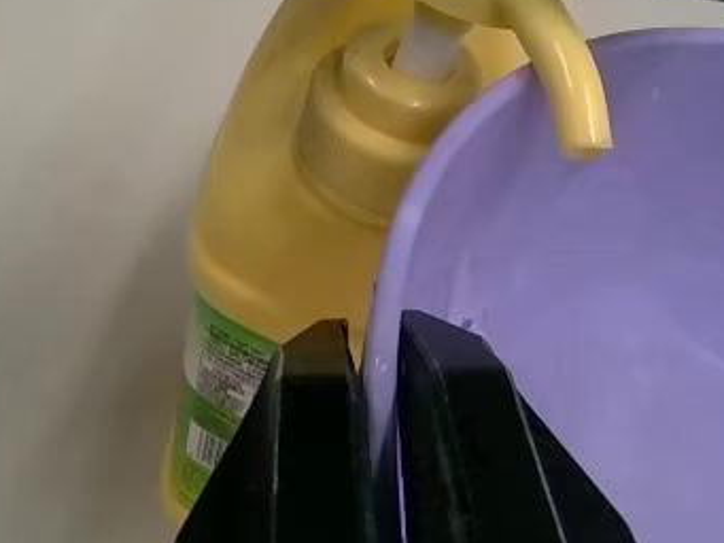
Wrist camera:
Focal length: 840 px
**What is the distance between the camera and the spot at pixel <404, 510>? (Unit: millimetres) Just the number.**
75

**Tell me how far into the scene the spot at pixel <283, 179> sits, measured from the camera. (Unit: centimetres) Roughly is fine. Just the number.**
14

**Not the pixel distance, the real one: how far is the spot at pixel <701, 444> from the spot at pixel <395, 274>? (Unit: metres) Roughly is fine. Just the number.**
0.07

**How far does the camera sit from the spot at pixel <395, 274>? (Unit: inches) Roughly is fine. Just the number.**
3

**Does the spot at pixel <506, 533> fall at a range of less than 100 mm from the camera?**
yes

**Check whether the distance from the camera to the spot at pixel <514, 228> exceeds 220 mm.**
no

